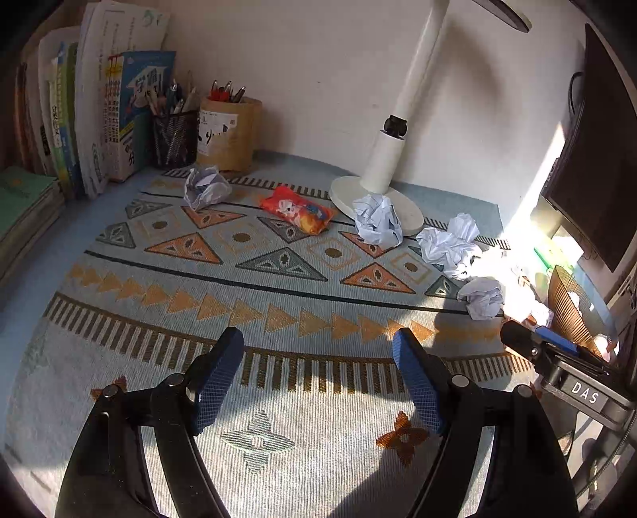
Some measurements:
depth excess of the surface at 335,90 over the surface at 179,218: 8.3 cm
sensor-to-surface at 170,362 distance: 13.6 cm
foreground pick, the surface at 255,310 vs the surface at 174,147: the surface at 255,310
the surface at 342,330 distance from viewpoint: 19.3 cm
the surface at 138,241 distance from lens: 20.5 cm
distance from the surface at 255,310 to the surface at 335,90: 36.5 cm
